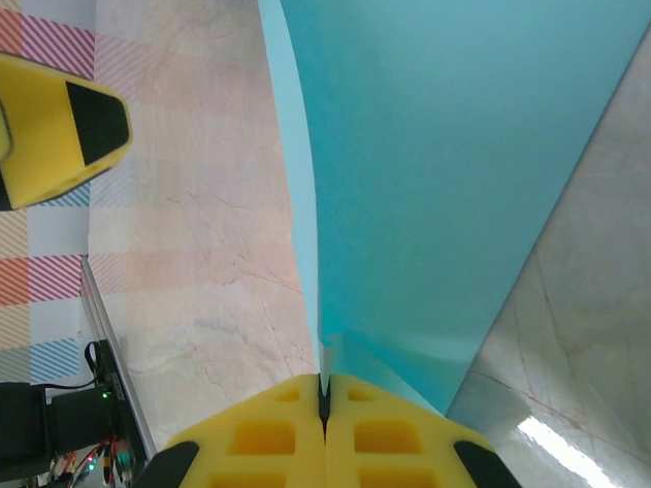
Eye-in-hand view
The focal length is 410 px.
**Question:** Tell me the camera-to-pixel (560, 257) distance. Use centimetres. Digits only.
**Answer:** 9.3

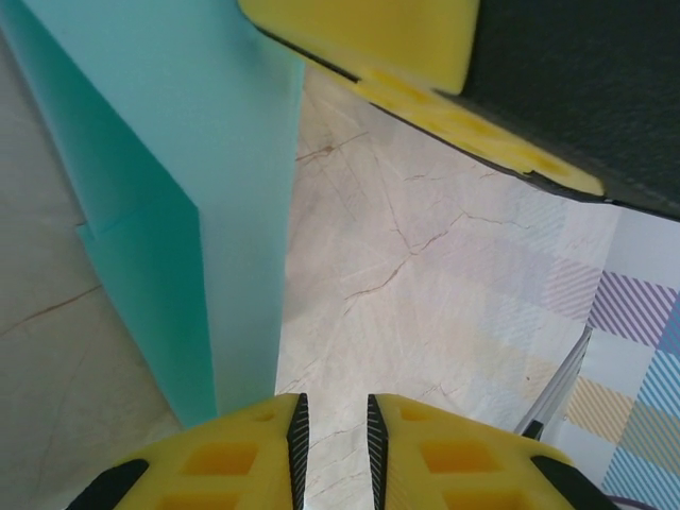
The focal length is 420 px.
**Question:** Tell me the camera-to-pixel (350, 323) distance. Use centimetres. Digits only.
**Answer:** 12.6

